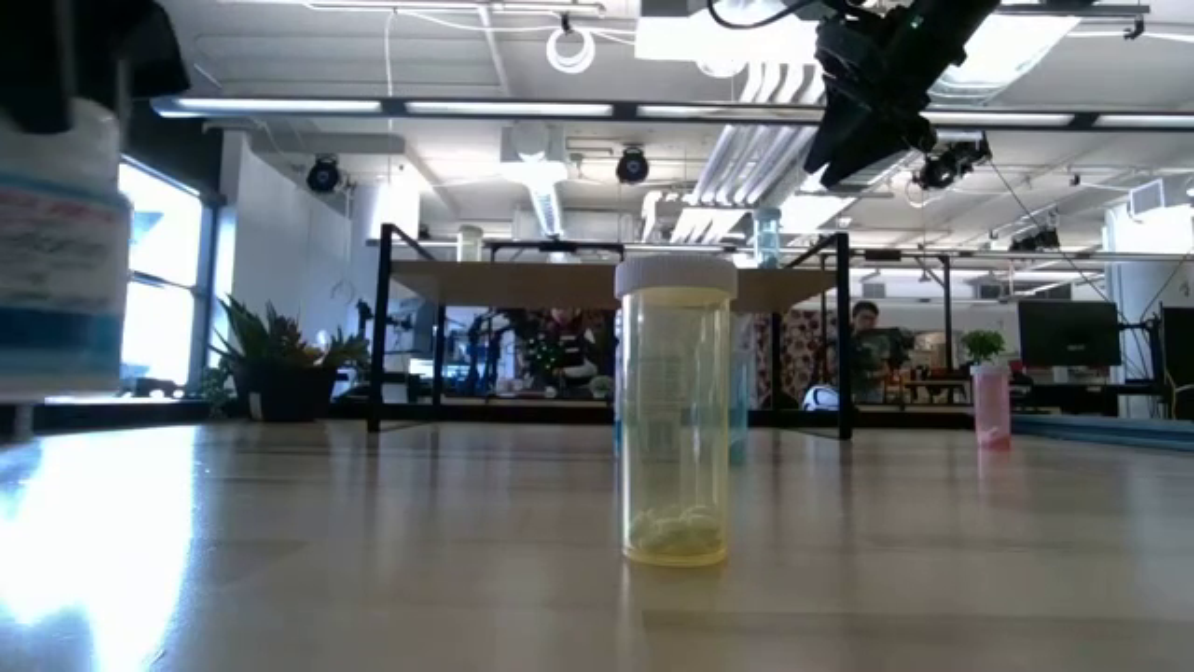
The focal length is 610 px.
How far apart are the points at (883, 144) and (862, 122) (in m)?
0.058
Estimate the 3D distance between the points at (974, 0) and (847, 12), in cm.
9.3
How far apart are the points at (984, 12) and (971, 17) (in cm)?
1.2
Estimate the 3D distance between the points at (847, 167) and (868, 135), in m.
0.033
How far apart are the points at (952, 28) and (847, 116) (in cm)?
9.5
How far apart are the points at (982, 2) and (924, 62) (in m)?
0.056
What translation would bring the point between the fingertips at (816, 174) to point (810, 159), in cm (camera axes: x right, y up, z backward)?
-1.1, 0.9, 1.8
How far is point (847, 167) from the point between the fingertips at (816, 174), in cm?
3.0
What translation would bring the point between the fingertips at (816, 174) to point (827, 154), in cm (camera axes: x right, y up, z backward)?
-0.1, 1.0, 3.1
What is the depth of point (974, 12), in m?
0.481
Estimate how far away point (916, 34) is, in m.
0.493
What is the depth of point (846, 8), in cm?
52.1
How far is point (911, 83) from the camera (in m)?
0.495
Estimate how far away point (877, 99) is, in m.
0.499
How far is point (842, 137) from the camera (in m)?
0.520
